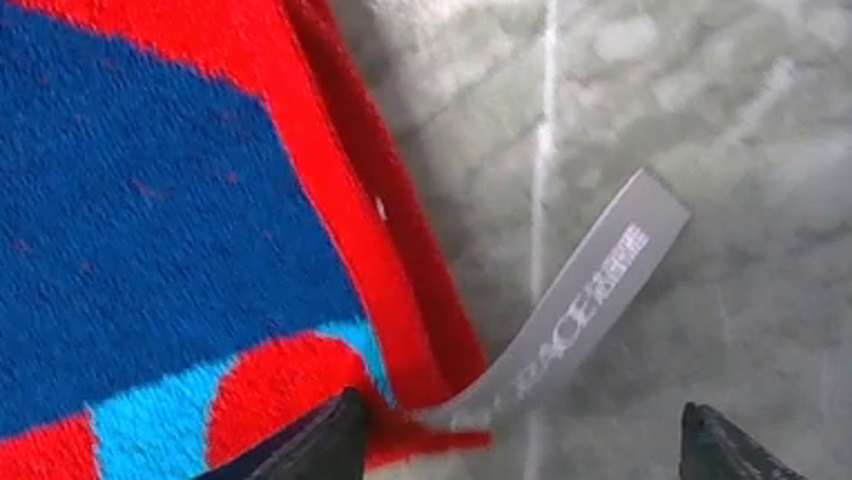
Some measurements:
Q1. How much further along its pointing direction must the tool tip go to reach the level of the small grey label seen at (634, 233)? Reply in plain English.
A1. Measured along the approach axis, the fingertips are short of the small grey label by 1.1 in.

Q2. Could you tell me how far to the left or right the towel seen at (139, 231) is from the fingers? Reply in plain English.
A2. The lateral shift required before the jaws line up with the towel is 2.6 in to the left.

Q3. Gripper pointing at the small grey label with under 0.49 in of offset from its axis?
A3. no

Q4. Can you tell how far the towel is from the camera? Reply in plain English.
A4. Seen from the camera, the towel lies at a depth of 5.8 in.

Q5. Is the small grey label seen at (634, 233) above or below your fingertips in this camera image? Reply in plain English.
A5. The small grey label seen at (634, 233) appears above the fingertips in the camera image.

